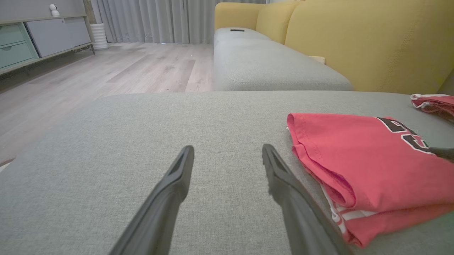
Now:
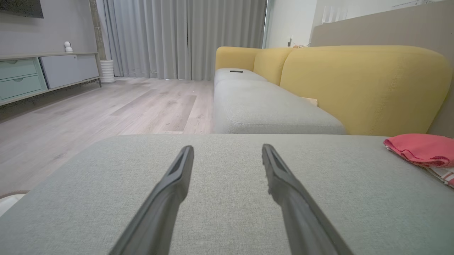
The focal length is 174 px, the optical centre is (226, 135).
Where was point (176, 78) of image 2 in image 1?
[172, 41]
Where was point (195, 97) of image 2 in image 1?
[194, 61]
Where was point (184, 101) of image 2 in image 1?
[182, 66]
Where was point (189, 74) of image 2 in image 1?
[187, 37]
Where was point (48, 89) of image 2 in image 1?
[39, 57]
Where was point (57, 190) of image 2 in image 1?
[52, 146]
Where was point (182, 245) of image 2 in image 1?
hidden
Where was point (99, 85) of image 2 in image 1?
[92, 52]
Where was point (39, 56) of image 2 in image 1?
[24, 21]
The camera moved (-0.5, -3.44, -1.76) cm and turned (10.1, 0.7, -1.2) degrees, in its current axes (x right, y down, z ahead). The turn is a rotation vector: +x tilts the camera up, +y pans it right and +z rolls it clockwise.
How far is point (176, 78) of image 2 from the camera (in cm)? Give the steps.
Match in image 1: (172, 41)
Lens distortion: small
With the camera's turn undone = (172, 41) rotated by (-10.1, -0.7, 1.2) degrees = (175, 76)
Disparity in y = 76 - 78 = -2 px, too small to triangulate
Depth by eye ≈ 367.8 cm
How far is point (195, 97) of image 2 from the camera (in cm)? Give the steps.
Match in image 1: (194, 61)
Lens distortion: small
With the camera's turn undone = (194, 61) rotated by (-10.1, -0.7, 1.2) degrees = (195, 94)
Disparity in y = 94 - 97 = -3 px, too small to triangulate
Depth by eye ≈ 236.5 cm
